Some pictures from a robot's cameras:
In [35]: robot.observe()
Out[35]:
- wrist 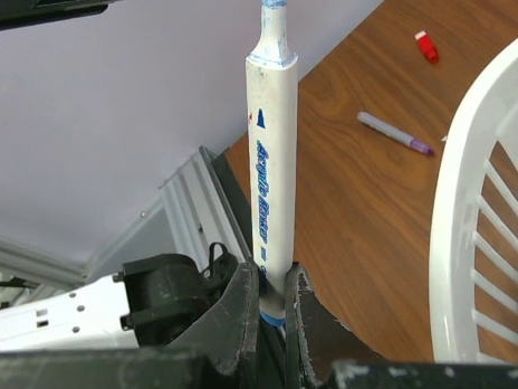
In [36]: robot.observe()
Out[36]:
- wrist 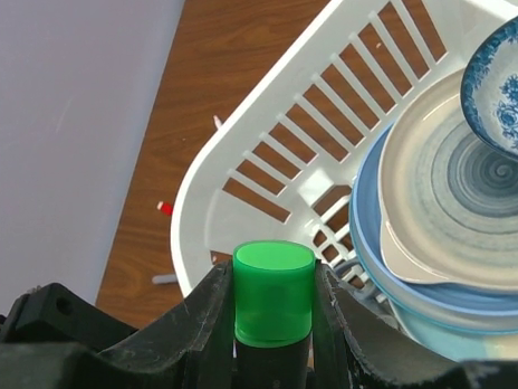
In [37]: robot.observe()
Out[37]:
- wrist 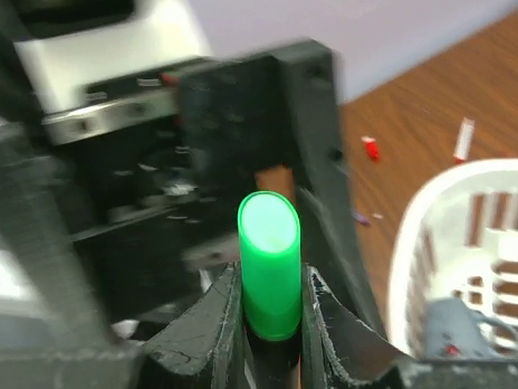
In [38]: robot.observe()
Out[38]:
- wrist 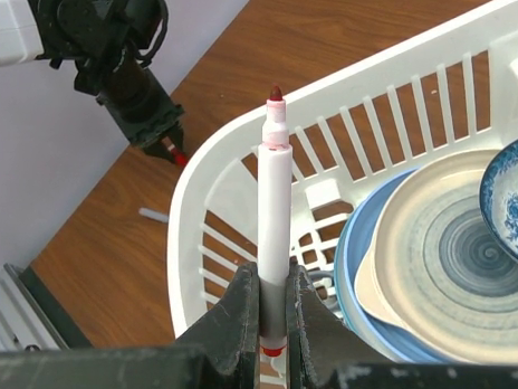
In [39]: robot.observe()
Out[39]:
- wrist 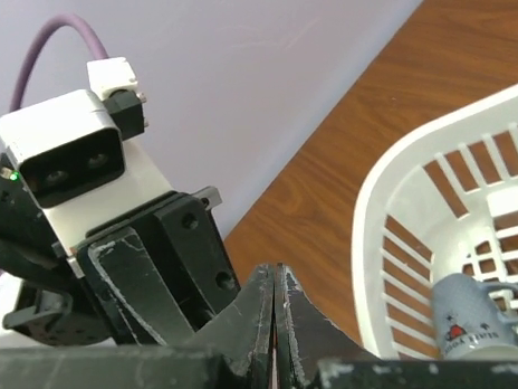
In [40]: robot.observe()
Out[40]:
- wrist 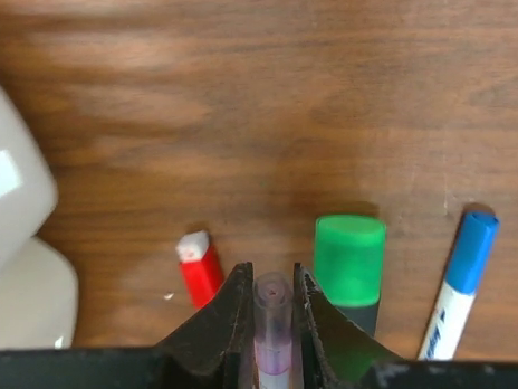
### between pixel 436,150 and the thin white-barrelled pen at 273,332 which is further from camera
Pixel 436,150 is further.

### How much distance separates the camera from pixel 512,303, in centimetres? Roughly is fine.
The camera is 17 centimetres from pixel 512,303.

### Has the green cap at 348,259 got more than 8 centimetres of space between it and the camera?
Yes

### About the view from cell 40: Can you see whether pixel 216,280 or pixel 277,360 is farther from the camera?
I'd go with pixel 216,280.

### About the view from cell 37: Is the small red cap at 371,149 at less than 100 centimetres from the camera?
Yes

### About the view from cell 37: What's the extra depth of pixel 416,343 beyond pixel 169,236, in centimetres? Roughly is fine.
Something like 24 centimetres.

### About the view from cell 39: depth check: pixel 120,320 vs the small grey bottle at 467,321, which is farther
I think the small grey bottle at 467,321.

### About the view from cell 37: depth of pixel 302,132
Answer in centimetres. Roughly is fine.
The camera is 16 centimetres from pixel 302,132.

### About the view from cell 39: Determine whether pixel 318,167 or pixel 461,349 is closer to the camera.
Closer: pixel 461,349

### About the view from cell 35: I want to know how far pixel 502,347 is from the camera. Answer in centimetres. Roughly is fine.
The camera is 27 centimetres from pixel 502,347.

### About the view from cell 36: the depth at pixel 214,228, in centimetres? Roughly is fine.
The camera is 40 centimetres from pixel 214,228.

